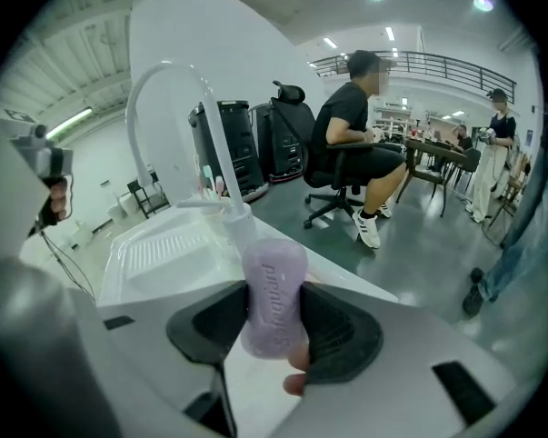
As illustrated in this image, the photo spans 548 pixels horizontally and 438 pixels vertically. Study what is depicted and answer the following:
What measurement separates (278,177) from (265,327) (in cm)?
187.0

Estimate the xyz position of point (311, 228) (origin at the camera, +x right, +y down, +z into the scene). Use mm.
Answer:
(291, 75, 1048)

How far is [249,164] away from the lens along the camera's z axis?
137.0 centimetres

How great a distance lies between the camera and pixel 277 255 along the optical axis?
9.3cm

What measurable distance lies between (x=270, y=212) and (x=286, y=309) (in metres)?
1.24

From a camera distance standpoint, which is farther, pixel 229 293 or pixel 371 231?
pixel 371 231

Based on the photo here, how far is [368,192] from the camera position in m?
0.63

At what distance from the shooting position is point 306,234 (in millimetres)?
1000

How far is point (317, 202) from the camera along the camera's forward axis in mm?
1344

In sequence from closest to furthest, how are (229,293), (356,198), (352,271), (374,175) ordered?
1. (229,293)
2. (374,175)
3. (352,271)
4. (356,198)

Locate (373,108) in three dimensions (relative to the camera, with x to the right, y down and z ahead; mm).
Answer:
(3644, -4080, 3546)

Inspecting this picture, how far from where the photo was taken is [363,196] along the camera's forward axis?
3.346 feet

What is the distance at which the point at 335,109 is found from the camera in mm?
529

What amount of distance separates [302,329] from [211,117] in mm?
222

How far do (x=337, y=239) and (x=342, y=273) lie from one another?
0.78 m

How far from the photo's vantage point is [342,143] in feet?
1.92

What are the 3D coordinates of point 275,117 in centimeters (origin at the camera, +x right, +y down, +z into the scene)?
(1.9, -124.4, 145.8)

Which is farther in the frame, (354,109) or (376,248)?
(376,248)

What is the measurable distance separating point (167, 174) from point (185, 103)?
0.67 m

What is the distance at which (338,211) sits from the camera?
1172mm

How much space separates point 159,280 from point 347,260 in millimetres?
908

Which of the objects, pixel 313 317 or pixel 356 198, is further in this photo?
pixel 356 198

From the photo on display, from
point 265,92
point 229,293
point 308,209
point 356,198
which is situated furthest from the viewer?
point 265,92
